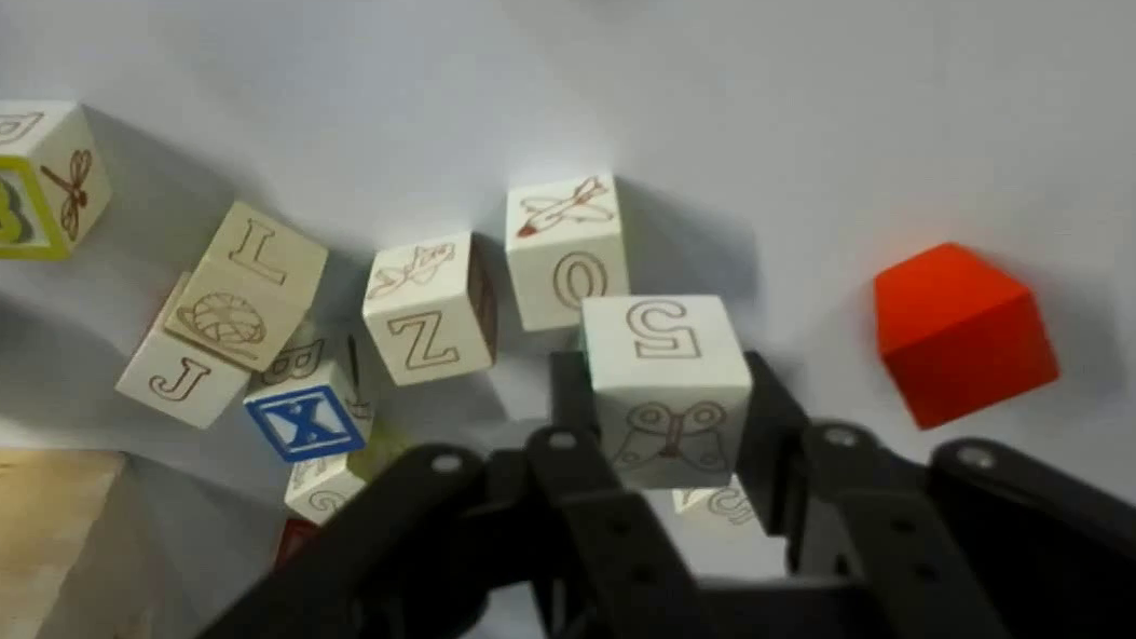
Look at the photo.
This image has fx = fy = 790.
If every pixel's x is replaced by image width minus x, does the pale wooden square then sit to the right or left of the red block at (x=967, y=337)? right
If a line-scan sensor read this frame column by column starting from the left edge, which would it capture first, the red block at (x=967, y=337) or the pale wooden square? the pale wooden square
